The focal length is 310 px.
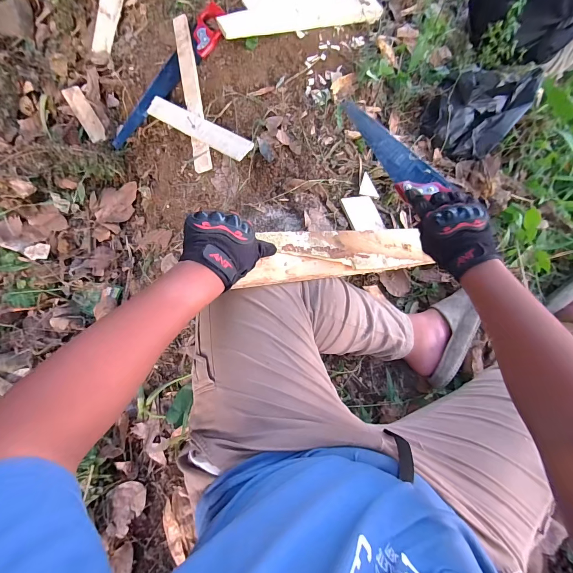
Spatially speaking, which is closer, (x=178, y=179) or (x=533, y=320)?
(x=533, y=320)

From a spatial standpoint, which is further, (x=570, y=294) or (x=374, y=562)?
(x=570, y=294)

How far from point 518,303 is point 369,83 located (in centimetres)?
79.0

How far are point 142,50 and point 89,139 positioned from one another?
31.0cm

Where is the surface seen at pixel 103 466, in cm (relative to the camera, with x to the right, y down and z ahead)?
(-36.4, 35.8, 62.1)

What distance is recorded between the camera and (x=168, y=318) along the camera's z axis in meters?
0.337

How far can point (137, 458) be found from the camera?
0.620m

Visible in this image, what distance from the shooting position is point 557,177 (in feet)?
3.012

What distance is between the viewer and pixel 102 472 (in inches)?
24.03

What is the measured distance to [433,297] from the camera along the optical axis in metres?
0.736

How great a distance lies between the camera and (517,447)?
49.1 centimetres

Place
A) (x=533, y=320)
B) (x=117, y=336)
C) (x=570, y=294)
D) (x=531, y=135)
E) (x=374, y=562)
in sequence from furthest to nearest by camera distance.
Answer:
1. (x=531, y=135)
2. (x=570, y=294)
3. (x=533, y=320)
4. (x=117, y=336)
5. (x=374, y=562)

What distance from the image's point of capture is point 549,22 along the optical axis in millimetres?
1101

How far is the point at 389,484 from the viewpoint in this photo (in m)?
0.360

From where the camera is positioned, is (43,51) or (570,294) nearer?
(570,294)

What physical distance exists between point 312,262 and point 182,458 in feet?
1.210

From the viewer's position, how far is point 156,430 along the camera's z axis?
62.1 centimetres

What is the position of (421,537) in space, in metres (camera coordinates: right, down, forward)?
(0.130, 0.241, 0.300)

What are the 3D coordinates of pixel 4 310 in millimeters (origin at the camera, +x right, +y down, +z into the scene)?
(-699, 59, 771)

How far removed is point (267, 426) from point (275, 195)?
0.531 metres

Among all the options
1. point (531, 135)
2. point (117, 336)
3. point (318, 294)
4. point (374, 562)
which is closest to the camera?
point (374, 562)

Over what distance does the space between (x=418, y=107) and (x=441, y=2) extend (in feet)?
2.094

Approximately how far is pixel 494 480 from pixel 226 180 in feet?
2.523
